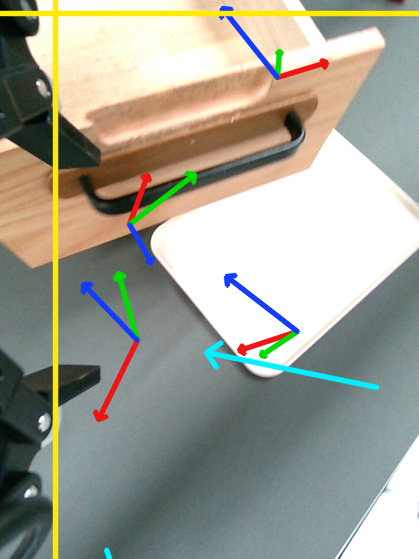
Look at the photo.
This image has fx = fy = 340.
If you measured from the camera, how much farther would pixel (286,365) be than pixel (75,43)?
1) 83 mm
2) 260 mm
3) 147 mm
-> 3)
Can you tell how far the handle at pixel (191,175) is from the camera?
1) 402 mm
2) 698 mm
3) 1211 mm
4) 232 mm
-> 4)
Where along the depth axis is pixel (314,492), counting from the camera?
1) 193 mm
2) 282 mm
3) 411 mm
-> 3)
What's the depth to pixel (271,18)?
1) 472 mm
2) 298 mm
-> 2)
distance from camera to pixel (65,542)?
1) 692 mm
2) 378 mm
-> 2)
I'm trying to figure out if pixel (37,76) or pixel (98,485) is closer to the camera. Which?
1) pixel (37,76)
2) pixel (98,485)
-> 1)
